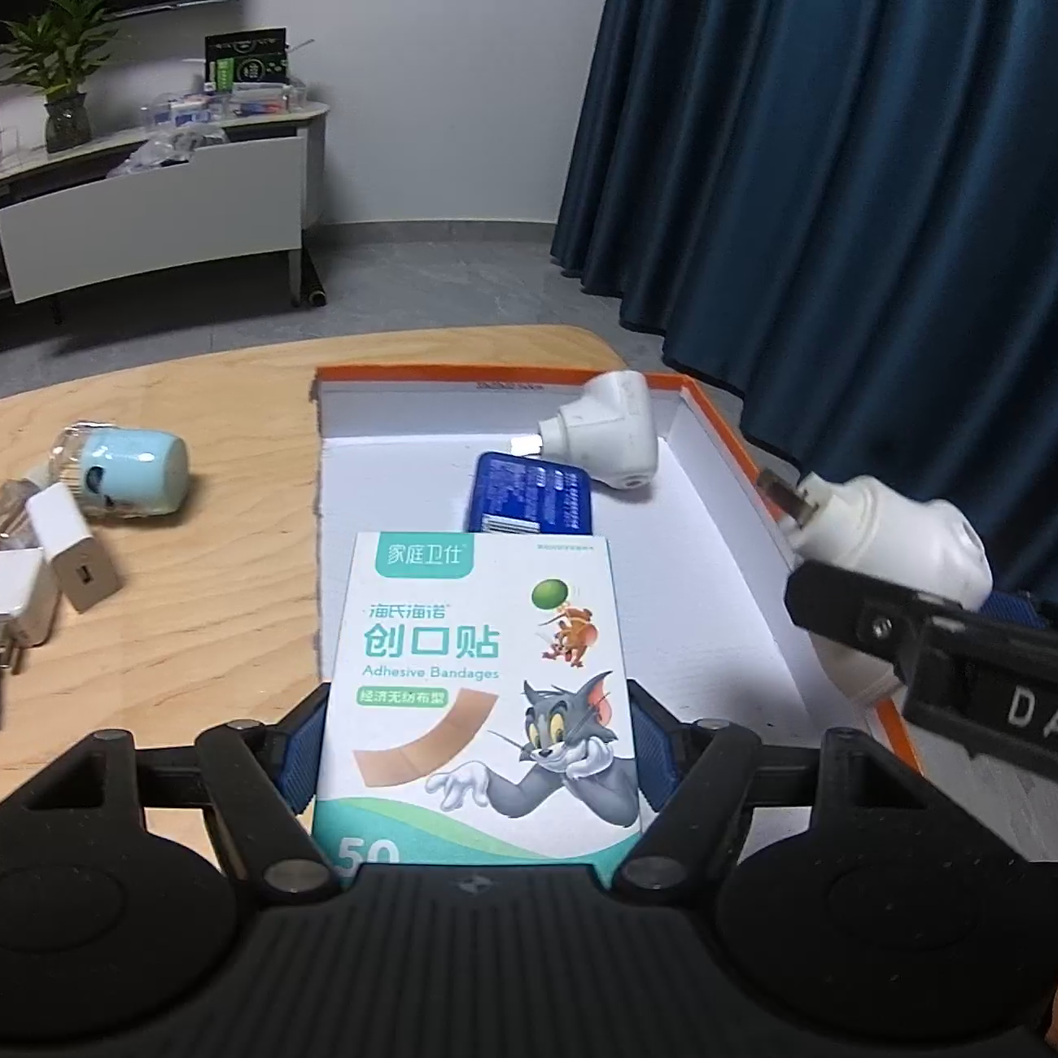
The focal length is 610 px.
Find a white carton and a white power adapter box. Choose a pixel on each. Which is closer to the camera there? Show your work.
White carton: at (479, 718), depth ≈ 12.9 cm
White power adapter box: at (76, 556), depth ≈ 23.4 cm
Compare the depths: 12.9 < 23.4
Closer to the camera: white carton
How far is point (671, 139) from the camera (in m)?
1.042
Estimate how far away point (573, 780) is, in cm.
11.9
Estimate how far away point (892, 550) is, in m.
0.135
